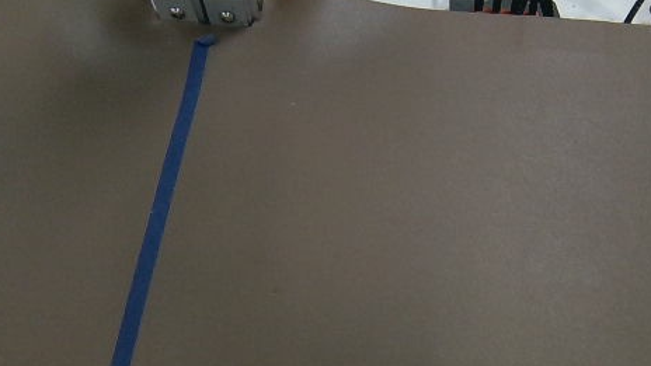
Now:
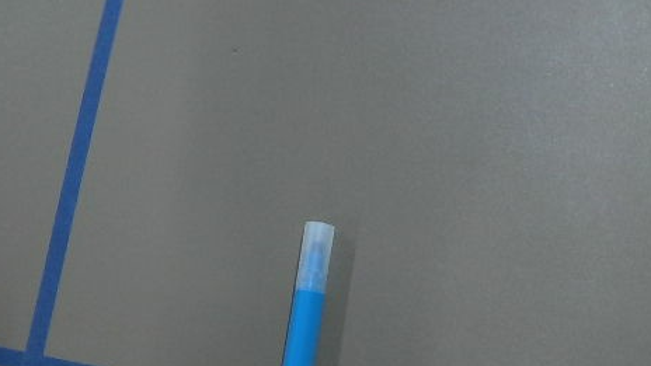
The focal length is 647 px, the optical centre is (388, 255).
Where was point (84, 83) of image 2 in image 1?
[117, 335]
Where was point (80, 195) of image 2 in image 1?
out of view
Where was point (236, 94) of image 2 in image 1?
[280, 335]
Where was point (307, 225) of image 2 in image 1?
out of view
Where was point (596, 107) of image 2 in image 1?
[637, 321]
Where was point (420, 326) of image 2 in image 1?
out of view
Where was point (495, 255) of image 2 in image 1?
out of view
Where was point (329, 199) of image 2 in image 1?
out of view
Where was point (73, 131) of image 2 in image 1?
out of view
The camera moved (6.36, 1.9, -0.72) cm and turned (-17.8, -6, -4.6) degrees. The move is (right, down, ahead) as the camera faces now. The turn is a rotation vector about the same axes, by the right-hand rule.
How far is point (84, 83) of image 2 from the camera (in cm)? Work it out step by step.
Same point in image 1: (117, 335)
Lens distortion: small
Corrected for the turn = (117, 335) rotated by (17.8, 6, 4.6) degrees = (193, 114)
Parallax in x = 193 − 84 = 109 px
Pixels from centre = 193 − 388 = -195 px
Depth = (focal length × move right − pixels from centre × move ahead) ÷ parallax = (647 × 6.36 − (-195) × (-0.72)) ÷ 109 = (4114.92 − 140.4) ÷ 109 = 3974.52 ÷ 109 = 36.5 cm
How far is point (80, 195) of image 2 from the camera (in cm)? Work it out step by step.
Same point in image 1: out of view, so can't triangulate
Depth ≈ 35.3 cm
